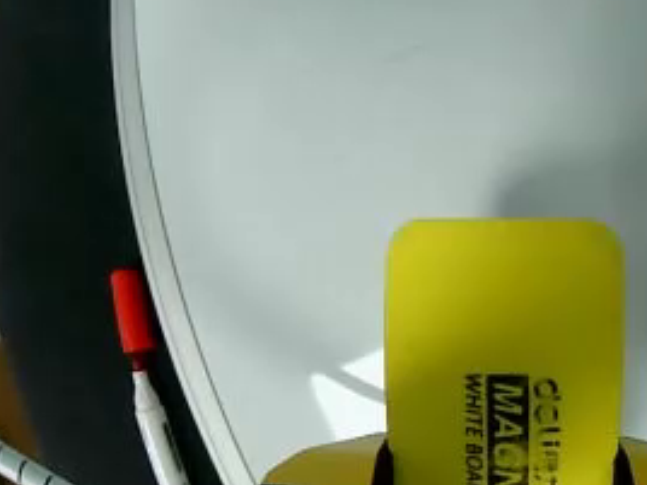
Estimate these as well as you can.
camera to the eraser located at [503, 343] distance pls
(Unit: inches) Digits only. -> 3.5
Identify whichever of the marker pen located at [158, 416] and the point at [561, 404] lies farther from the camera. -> marker pen located at [158, 416]
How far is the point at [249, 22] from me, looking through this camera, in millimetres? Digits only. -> 211
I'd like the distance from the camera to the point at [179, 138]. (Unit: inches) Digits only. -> 8.7
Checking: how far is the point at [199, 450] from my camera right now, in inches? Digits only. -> 8.8
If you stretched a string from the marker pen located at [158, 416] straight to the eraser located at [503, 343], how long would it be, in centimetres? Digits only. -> 19.1
